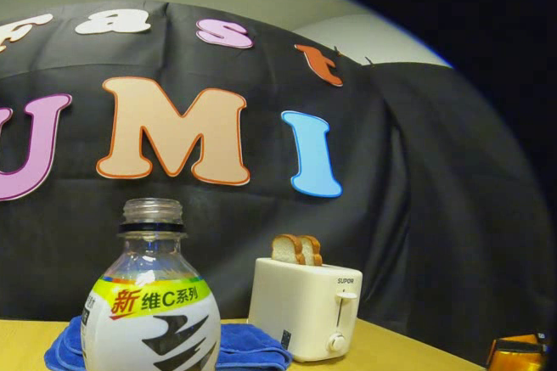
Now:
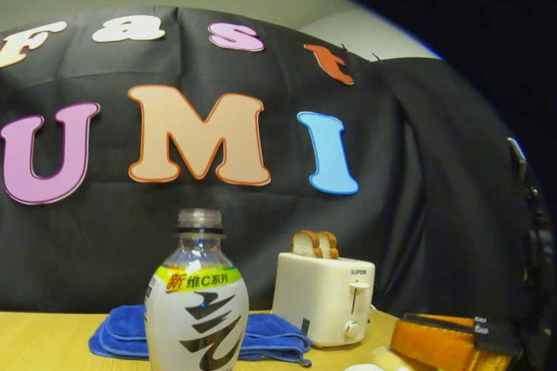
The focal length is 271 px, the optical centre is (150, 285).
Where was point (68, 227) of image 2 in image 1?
[29, 227]
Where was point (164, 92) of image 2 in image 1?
[141, 84]
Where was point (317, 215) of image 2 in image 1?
[299, 218]
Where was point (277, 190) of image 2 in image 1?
[256, 191]
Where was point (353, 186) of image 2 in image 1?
[336, 189]
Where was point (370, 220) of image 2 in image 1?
[353, 225]
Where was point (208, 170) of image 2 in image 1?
[183, 167]
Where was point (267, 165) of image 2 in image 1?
[247, 165]
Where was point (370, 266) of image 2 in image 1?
[358, 274]
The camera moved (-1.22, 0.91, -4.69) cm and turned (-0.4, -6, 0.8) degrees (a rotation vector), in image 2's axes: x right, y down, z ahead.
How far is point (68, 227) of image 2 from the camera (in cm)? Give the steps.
In image 1: (29, 227)
Lens distortion: too large to triangulate
Depth by eye ≈ 61.6 cm
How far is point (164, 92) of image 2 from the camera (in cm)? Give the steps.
In image 1: (141, 84)
Lens distortion: too large to triangulate
Depth by eye ≈ 54.2 cm
